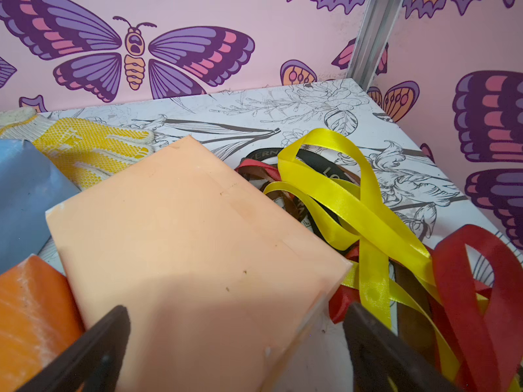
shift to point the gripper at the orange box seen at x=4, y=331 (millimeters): 102 left, 7 down
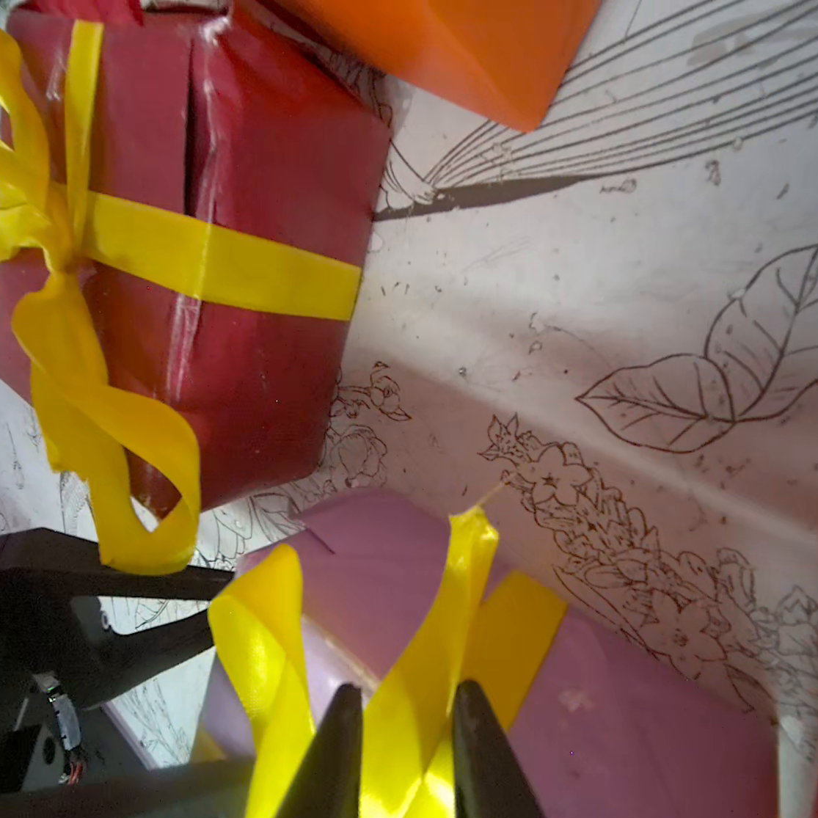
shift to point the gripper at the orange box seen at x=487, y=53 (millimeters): 19 right, 111 up
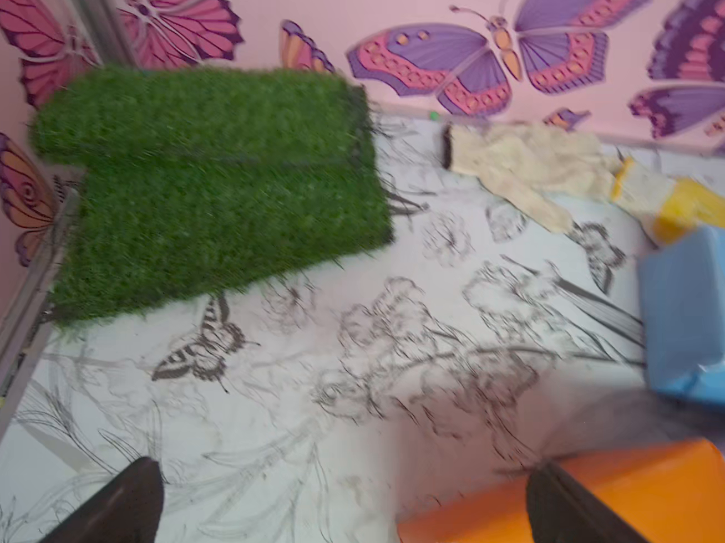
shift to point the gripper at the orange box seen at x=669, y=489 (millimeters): 178 right, 105 down
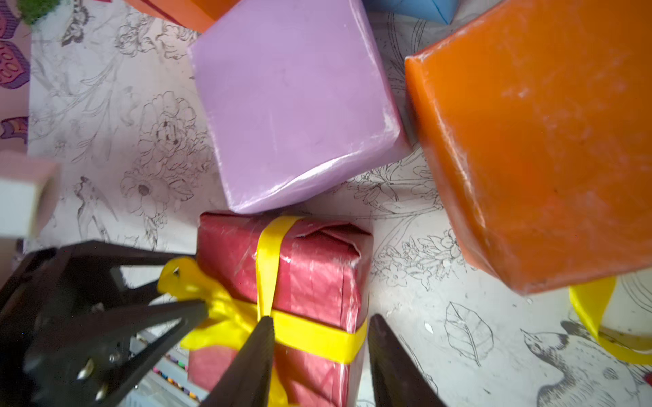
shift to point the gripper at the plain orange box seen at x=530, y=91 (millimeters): 97 right, 82 up
